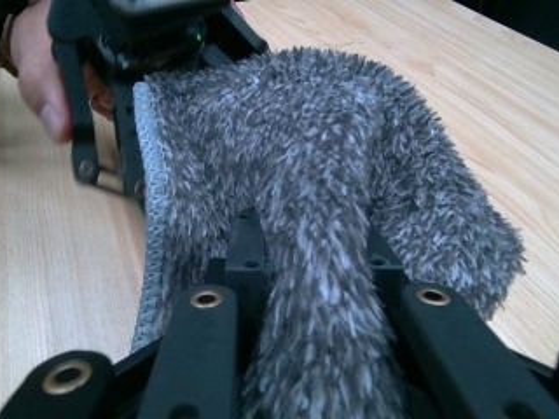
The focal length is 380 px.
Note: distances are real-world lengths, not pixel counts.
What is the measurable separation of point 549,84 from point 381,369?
1.471 ft

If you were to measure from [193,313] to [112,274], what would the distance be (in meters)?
0.168

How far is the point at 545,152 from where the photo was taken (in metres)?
0.316

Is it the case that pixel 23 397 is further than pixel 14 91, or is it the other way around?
pixel 14 91

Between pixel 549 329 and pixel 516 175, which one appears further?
pixel 516 175

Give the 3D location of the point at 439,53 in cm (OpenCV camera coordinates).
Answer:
(17.8, -17.5, 42.9)

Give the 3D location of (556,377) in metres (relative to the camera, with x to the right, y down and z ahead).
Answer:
(0.042, 0.025, 0.058)

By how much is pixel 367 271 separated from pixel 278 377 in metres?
0.027

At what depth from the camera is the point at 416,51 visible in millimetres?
428

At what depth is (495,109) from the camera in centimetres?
35.7

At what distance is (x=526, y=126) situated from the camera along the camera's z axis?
0.341 meters

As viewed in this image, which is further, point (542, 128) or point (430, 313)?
point (542, 128)

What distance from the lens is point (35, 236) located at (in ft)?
0.735

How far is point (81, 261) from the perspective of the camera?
215 millimetres

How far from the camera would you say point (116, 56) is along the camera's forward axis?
0.485ft

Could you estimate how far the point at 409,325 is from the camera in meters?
0.066

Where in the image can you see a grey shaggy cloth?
(317, 175)
